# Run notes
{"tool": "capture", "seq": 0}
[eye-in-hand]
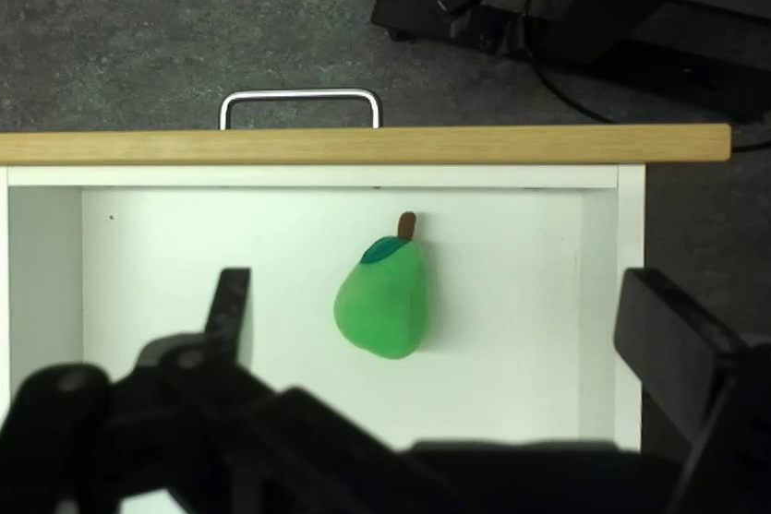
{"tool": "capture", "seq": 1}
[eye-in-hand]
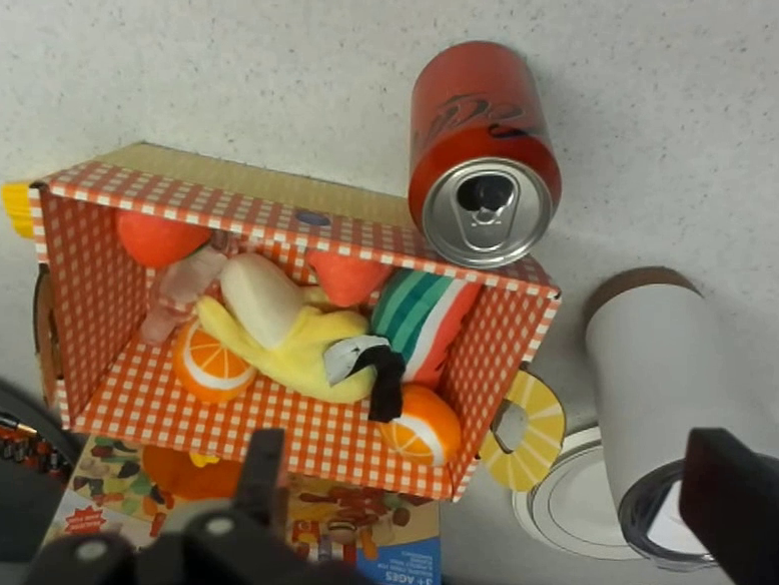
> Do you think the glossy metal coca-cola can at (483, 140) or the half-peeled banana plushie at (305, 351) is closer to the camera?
The closer one is the glossy metal coca-cola can.
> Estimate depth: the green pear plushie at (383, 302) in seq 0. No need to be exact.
I'd estimate 16 inches.
